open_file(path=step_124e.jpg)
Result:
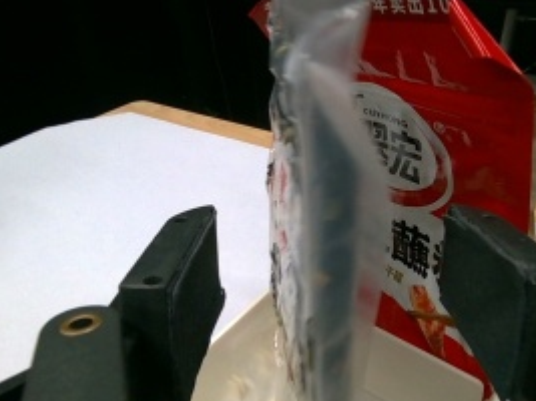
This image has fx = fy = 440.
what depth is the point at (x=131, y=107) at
I'd say 0.784m.
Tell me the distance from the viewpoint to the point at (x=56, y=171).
About 0.565m from the camera.
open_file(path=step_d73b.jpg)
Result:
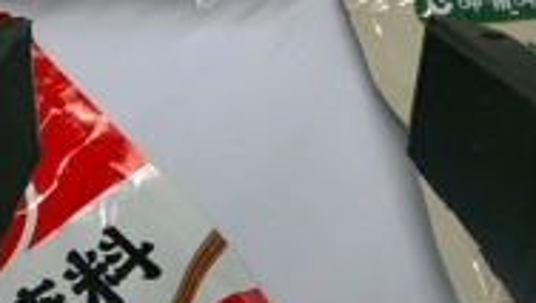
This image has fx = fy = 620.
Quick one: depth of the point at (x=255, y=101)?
About 0.239m.
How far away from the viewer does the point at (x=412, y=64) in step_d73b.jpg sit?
It's about 0.257m away.
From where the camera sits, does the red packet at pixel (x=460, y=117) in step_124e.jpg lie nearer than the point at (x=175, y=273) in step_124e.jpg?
no
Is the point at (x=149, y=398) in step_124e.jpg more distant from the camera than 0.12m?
no
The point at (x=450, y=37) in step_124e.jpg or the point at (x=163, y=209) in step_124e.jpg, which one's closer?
The point at (x=450, y=37) in step_124e.jpg, by the look of it.
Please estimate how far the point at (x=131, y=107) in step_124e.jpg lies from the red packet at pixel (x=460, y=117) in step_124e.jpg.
I'd say 0.719m.
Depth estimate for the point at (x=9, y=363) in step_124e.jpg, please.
0.319m, roughly.
